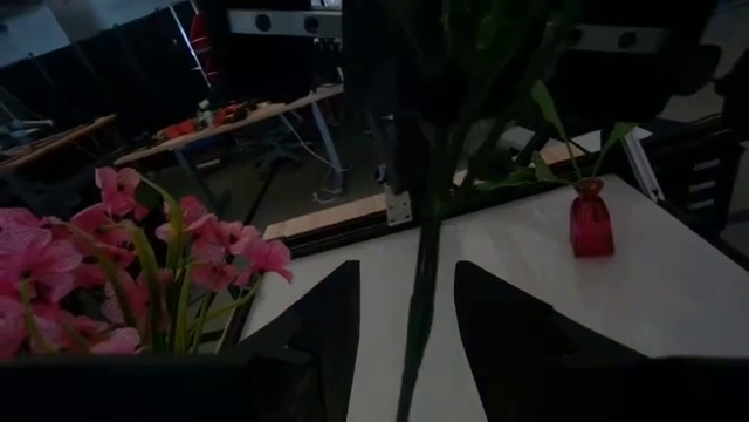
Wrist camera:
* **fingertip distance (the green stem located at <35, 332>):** 18 centimeters
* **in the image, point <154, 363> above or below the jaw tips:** below
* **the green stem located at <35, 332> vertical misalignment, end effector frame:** down by 5 centimeters
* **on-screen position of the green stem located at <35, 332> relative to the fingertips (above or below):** below
